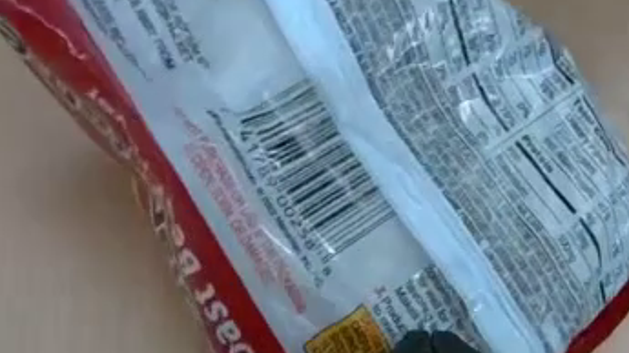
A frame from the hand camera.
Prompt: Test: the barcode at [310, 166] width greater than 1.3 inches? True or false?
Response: false

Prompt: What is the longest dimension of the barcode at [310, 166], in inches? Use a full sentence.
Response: Based on the photo, the length of the barcode at [310, 166] is estimated at 1.2 inches.

